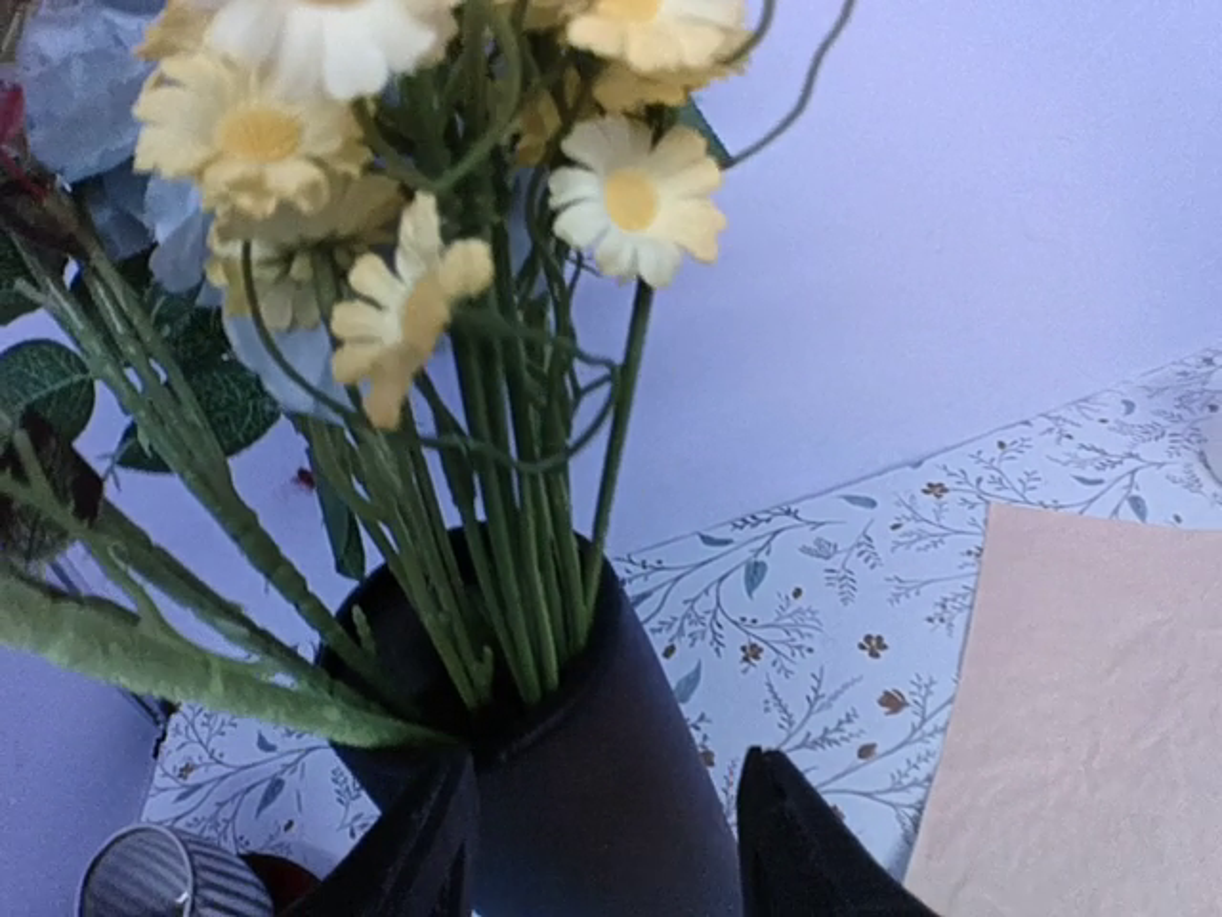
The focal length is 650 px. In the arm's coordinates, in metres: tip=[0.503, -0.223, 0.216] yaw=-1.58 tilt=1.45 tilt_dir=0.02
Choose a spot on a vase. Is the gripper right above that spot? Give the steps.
Vase: at (600, 820)
Going straight down, the gripper lands: below the picture
Offset right in the picture ≈ -0.009 m
Offset up in the picture ≈ 0.010 m
Picture right, in the arm's axes = (cos(yaw), sin(yaw)) = (cos(-1.58), sin(-1.58)) = (-0.009, -1.000)
Picture up, in the arm's axes = (-sin(yaw), cos(yaw)) = (1.000, -0.009)
Move = offset right · picture right + offset up · picture up = -0.009 · (-0.009, -1.000) + 0.010 · (1.000, -0.009) = (0.010, 0.009) m
Goal = tip + move = (0.503, -0.223) + (0.010, 0.009) = (0.513, -0.214) m
Distance to move = √(0.010² + 0.009²) = 0.013 m
Lined up (within 0.02 m)? 0.013 < 0.02, so yes
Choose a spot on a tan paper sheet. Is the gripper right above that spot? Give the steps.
Tan paper sheet: at (1075, 801)
Going straight down, the gripper lands: below the picture
Offset right in the picture ≈ 0.179 m
Offset up in the picture ≈ 0.046 m
Picture right, in the arm's axes = (cos(yaw), sin(yaw)) = (cos(-1.58), sin(-1.58)) = (-0.009, -1.000)
Picture up, in the arm's axes = (-sin(yaw), cos(yaw)) = (1.000, -0.009)
Move = offset right · picture right + offset up · picture up = 0.179 · (-0.009, -1.000) + 0.046 · (1.000, -0.009) = (0.044, -0.179) m
Goal = tip + move = (0.503, -0.223) + (0.044, -0.179) = (0.547, -0.402) m
Distance to move = √(0.044² + (-0.179)²) = 0.184 m
Lined up (within 0.02 m)? 0.184 ≥ 0.02, so no
